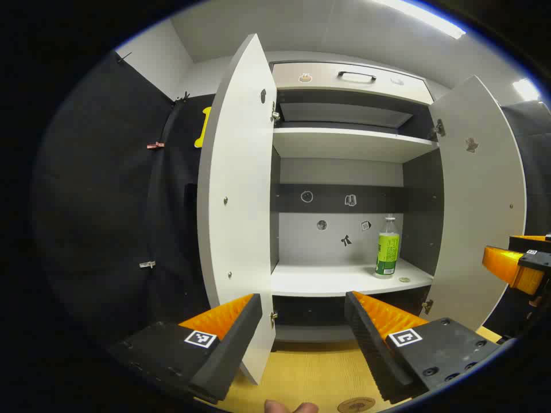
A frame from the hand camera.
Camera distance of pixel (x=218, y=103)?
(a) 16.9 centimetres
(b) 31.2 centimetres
a
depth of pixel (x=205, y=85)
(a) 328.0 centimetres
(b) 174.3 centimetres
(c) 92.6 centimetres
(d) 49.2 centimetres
c
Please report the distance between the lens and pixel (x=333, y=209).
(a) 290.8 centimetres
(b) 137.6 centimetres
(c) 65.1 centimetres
c
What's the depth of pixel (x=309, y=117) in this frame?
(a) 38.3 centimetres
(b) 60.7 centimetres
b
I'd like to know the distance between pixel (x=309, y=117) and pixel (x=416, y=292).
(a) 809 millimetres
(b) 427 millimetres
a
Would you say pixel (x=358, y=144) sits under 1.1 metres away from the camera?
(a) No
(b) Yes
b
